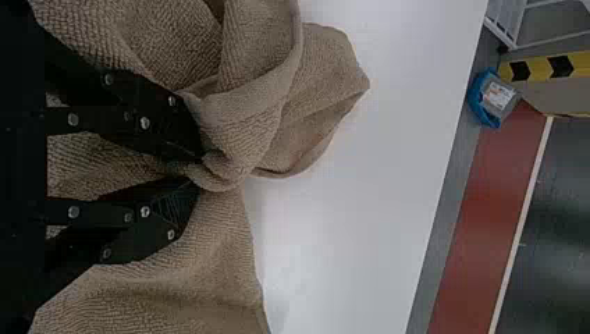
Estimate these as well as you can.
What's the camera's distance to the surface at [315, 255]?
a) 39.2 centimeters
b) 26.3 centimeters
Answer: b
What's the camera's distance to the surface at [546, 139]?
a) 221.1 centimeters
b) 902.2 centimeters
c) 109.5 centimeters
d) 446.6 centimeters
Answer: a
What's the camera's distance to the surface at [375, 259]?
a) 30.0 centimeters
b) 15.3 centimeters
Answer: a
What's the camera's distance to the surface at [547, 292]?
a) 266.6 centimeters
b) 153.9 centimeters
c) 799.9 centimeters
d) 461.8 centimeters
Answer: a
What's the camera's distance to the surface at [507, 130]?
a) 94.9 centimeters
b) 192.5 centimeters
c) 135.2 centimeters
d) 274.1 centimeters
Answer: b
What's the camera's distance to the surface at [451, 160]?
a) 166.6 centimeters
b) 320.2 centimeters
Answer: a
